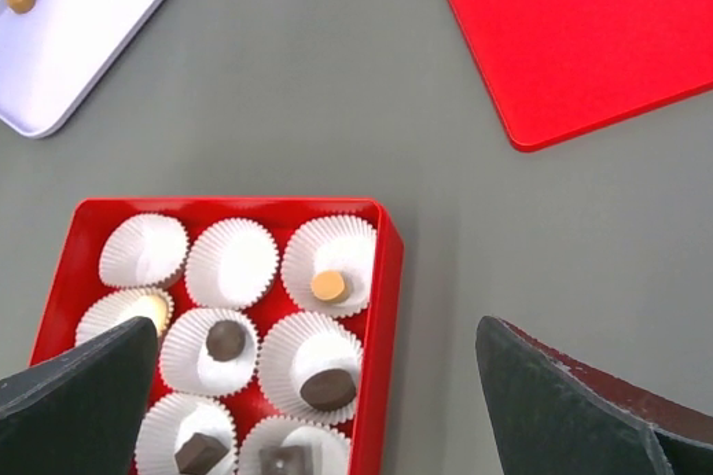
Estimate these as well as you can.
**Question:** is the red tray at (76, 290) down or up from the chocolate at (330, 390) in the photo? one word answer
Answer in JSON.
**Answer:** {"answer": "up"}

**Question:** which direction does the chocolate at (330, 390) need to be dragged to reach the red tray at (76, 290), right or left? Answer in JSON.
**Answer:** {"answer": "left"}

